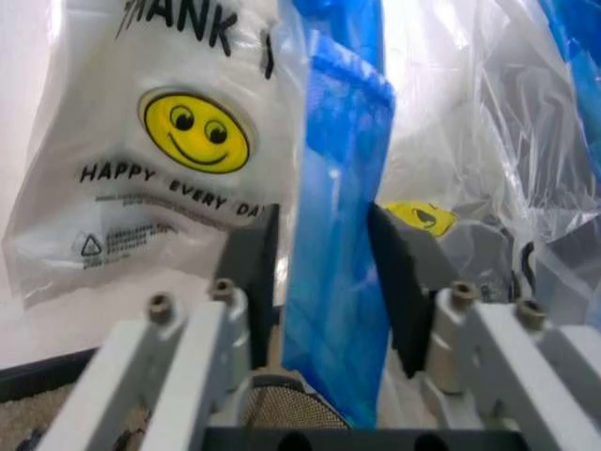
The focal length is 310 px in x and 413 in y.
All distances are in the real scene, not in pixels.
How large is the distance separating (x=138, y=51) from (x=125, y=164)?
0.089m

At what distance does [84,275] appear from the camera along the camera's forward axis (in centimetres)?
32.3

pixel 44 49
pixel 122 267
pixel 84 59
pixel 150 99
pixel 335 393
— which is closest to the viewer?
pixel 335 393

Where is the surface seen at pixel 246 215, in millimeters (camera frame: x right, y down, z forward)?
(-66, -11, 384)

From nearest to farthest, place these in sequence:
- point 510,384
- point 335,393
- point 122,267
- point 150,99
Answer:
1. point 510,384
2. point 335,393
3. point 150,99
4. point 122,267

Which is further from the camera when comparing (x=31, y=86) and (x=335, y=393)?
(x=31, y=86)

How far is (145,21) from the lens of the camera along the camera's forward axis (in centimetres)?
26.0

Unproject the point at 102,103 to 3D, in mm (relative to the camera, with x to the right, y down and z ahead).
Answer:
(-177, -83, 272)

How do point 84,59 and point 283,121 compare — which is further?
point 283,121

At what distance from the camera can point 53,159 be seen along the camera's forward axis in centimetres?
24.9

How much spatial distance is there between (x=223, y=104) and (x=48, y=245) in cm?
19.5

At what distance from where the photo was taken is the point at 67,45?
0.604 feet

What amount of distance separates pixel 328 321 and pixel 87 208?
291mm

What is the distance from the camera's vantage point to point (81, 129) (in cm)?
26.2

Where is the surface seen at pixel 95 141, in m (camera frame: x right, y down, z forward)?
(-0.191, -0.060, 0.283)

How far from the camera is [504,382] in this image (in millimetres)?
64

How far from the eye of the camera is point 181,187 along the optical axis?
34.2 cm

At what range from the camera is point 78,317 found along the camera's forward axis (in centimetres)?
39.4

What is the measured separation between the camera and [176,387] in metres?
0.062

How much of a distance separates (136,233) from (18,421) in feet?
0.857

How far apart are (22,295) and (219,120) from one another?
0.230 meters

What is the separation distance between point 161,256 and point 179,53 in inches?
7.55

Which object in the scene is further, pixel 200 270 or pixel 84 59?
pixel 200 270
